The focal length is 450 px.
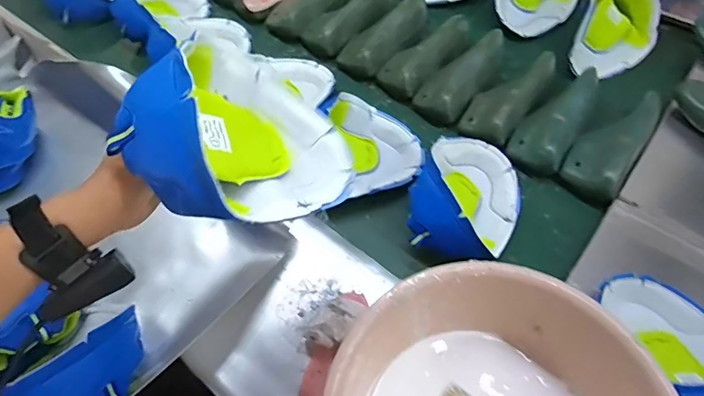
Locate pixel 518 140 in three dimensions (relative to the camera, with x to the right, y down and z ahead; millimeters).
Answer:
(275, -95, 748)

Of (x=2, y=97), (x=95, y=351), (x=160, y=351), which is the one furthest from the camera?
(x=2, y=97)

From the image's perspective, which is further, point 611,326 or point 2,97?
point 2,97

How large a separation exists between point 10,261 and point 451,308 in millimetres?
403

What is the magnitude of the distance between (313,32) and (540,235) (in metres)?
0.567

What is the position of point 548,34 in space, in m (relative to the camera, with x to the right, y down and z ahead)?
(0.409, -0.340, 0.946)

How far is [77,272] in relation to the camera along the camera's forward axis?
364mm

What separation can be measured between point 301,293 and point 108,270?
0.264 meters

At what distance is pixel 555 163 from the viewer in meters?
0.701

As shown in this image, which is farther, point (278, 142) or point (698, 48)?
point (698, 48)

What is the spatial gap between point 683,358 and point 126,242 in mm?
723

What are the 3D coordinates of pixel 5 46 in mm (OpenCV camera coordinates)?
(-598, -261, 784)

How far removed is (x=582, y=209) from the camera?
27.20 inches

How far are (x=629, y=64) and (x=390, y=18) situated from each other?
46.3cm

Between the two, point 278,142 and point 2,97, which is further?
point 2,97

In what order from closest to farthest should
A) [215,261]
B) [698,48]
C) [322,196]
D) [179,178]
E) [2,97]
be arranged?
[179,178] < [322,196] < [215,261] < [2,97] < [698,48]

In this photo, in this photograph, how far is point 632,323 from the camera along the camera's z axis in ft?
1.857

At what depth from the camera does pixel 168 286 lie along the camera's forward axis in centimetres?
60.9

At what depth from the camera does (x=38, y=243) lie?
0.327m

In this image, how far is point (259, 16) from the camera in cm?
98.4

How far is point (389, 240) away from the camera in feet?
2.283

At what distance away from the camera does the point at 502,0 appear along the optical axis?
916 mm

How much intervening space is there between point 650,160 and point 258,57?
0.760 m
